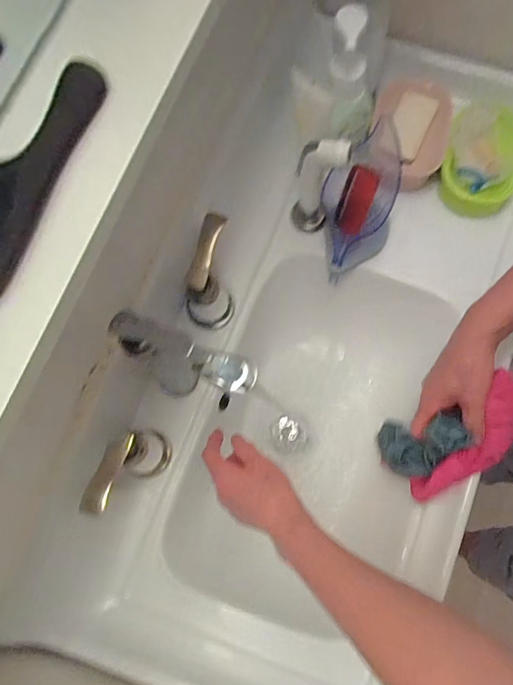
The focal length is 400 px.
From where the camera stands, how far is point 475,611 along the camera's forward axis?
68.4 cm

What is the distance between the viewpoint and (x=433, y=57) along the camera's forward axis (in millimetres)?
650

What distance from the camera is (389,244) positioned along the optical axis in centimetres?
59.2

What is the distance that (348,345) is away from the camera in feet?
2.07

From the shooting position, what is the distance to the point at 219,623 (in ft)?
1.40

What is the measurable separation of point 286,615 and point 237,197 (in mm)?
614

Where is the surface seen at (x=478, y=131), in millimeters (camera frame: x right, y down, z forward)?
(305, -270, 580)

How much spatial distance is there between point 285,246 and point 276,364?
0.17 meters

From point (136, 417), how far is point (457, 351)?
389 mm

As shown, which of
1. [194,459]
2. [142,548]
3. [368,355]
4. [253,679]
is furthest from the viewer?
[368,355]

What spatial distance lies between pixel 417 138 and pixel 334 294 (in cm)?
27.0

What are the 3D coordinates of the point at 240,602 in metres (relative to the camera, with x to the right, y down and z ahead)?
(-0.021, 0.331, 0.445)

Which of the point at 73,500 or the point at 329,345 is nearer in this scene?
the point at 73,500

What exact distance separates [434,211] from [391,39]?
26.8cm

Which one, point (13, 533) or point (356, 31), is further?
point (356, 31)

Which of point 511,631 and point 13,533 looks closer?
point 13,533

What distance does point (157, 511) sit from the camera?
19.21 inches

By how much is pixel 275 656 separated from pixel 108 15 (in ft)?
2.05

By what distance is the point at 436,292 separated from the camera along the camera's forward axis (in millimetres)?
577

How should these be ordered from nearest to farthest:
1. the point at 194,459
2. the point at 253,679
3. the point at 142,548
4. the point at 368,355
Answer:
the point at 253,679 → the point at 142,548 → the point at 194,459 → the point at 368,355

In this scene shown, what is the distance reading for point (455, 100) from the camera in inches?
24.76

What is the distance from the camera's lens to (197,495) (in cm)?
51.3

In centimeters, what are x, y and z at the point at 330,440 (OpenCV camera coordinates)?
(12.1, 16.6, 61.3)
